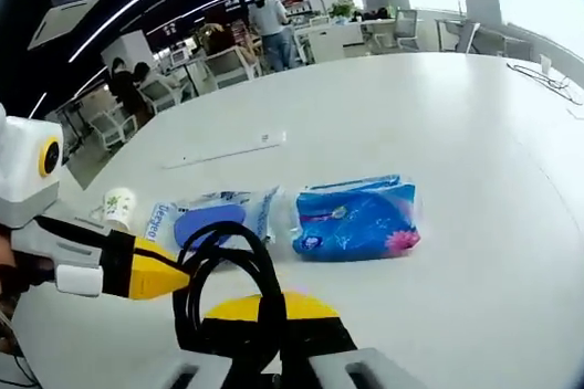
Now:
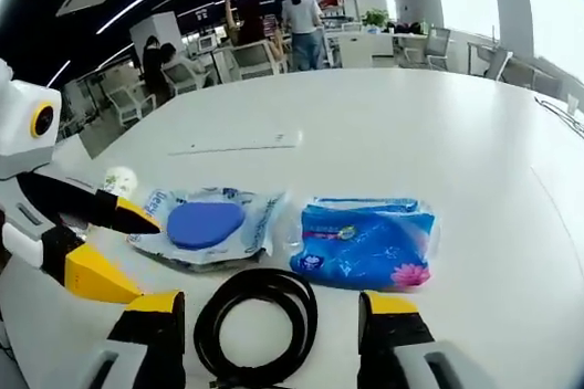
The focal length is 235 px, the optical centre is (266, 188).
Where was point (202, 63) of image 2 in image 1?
[177, 77]
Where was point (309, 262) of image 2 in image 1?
[309, 243]
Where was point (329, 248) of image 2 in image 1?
[325, 228]
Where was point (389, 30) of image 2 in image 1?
[357, 18]
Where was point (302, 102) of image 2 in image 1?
[281, 102]
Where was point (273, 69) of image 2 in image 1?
[248, 73]
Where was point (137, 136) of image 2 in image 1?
[127, 157]
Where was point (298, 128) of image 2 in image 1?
[281, 128]
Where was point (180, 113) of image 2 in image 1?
[166, 129]
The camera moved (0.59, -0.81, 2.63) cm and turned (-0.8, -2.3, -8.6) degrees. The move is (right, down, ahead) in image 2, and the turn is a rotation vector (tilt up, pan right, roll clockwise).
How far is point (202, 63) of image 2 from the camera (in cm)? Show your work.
In image 1: (177, 77)
Lens distortion: too large to triangulate
Depth ~ 323.0 cm
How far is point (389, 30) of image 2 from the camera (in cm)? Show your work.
In image 1: (357, 18)
Lens distortion: too large to triangulate
Depth ~ 223.0 cm
